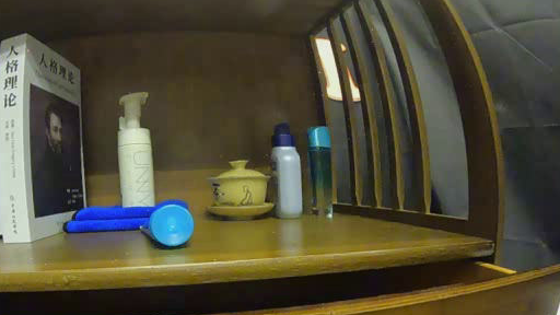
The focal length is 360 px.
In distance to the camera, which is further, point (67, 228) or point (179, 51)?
point (179, 51)

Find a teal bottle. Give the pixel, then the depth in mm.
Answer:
(319, 170), 520 mm

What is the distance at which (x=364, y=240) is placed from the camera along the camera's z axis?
11.38 inches

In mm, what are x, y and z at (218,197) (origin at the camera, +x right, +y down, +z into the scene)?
(-78, 58, 449)

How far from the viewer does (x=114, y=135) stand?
516 mm

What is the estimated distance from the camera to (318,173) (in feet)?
1.71

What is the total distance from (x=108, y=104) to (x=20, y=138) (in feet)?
0.80

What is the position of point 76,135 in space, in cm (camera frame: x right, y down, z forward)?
(-26.9, -4.9, 43.6)

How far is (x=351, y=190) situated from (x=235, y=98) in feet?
0.80

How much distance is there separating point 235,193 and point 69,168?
0.21 meters

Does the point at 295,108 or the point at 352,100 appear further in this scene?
the point at 295,108

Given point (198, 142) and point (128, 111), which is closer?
point (128, 111)

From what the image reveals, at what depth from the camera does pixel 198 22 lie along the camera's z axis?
1.838 ft

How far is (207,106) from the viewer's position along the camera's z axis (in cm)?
57.2

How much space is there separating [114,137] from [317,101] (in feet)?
1.13

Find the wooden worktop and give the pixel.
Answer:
[325,247]

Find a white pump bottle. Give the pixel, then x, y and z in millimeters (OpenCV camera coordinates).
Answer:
[136, 153], at (-175, -10, 423)

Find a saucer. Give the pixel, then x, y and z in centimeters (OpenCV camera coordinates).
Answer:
(242, 212), at (-4.6, 7.8, 43.5)

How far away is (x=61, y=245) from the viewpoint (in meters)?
0.26

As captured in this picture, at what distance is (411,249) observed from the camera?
251 millimetres

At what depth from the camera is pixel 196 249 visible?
0.785ft
